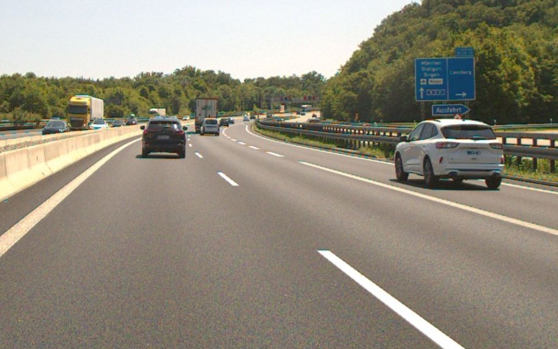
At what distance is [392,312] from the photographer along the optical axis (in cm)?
813

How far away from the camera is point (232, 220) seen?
15525 mm

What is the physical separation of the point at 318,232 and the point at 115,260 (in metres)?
3.98

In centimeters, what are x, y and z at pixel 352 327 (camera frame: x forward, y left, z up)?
(752, -55, -110)

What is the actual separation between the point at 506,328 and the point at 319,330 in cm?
143

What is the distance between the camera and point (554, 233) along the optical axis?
14.4 m

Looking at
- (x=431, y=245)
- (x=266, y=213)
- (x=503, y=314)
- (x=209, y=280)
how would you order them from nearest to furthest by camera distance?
(x=503, y=314) < (x=209, y=280) < (x=431, y=245) < (x=266, y=213)

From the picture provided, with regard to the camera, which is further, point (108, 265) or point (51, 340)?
point (108, 265)

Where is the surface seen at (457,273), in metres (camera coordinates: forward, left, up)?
(10.49, -1.86, -0.97)

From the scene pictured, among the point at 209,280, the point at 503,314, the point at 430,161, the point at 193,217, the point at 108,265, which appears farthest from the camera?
the point at 430,161

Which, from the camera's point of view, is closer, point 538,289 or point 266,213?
point 538,289

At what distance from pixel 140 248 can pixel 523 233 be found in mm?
5871

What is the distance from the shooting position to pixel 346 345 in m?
6.92

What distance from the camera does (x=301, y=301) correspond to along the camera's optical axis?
848 cm

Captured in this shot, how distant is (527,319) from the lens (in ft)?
26.7

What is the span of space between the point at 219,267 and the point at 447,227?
225 inches

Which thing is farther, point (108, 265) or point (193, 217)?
point (193, 217)

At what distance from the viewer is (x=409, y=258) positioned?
11633mm

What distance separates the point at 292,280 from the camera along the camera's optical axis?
958 cm

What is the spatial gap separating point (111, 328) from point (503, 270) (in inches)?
202

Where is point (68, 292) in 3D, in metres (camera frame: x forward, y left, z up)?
(8.60, 1.88, -1.01)

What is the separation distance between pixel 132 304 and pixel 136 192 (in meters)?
12.5

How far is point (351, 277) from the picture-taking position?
9921 mm
